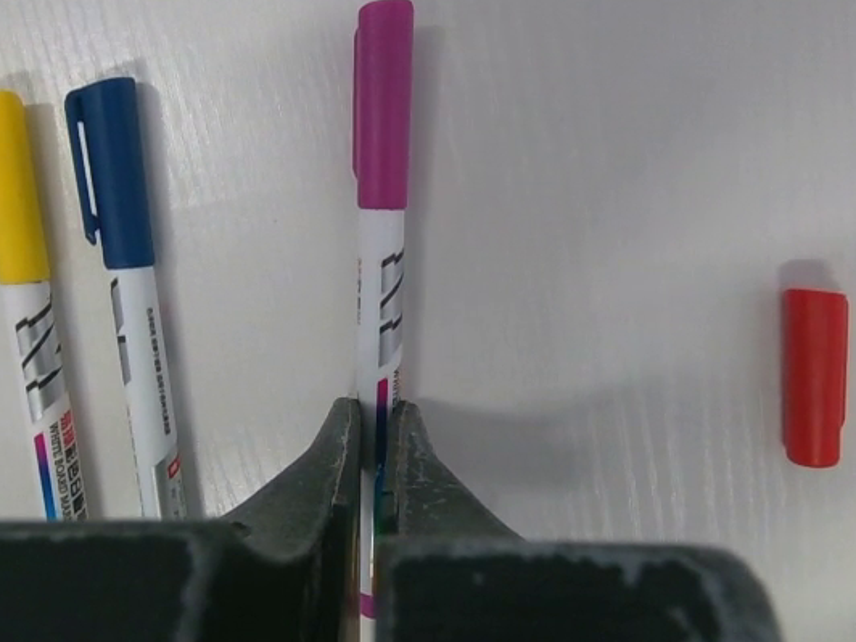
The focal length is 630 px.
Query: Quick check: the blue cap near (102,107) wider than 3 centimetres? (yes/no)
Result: No
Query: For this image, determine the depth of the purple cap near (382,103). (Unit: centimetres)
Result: ~13.0 centimetres
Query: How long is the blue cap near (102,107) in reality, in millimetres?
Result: ~40 millimetres
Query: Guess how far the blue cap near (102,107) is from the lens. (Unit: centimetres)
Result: ~13.5 centimetres
